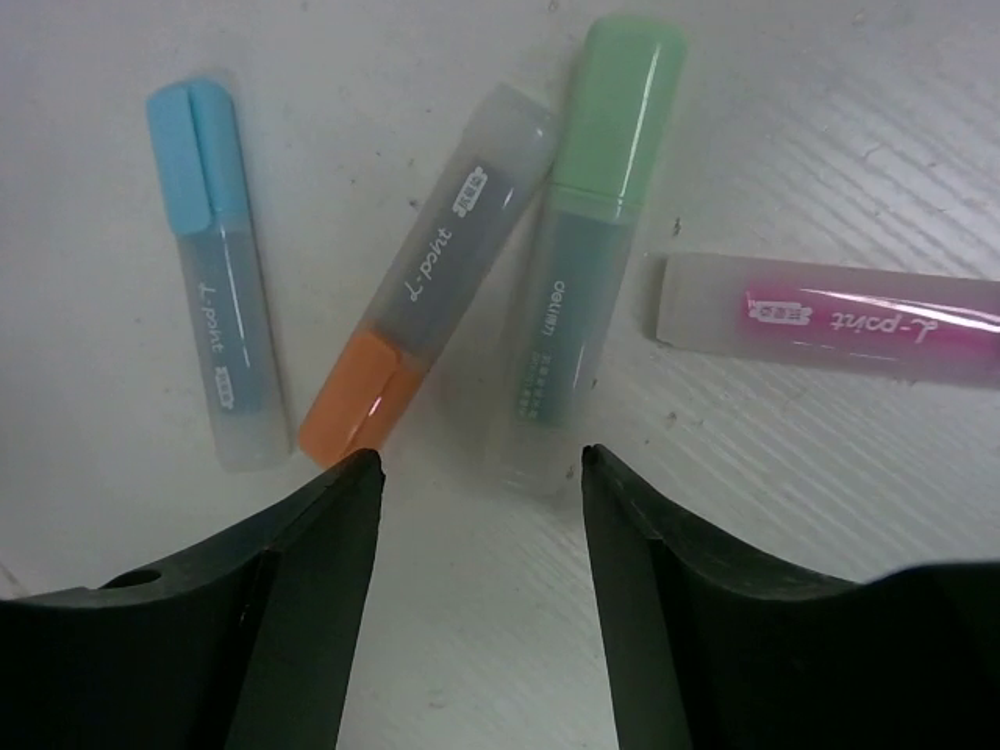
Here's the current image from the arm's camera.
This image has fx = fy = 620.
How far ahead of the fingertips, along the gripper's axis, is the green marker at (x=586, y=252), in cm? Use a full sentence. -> To be level with the green marker at (x=586, y=252), the gripper must still advance 4.0 cm.
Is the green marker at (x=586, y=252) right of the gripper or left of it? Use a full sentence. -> To bring the tool in line with the green marker at (x=586, y=252), nudge it right.
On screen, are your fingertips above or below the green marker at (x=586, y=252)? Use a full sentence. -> The fingertips appear below the green marker at (x=586, y=252) in the image.
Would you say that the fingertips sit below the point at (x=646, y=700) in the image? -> No.
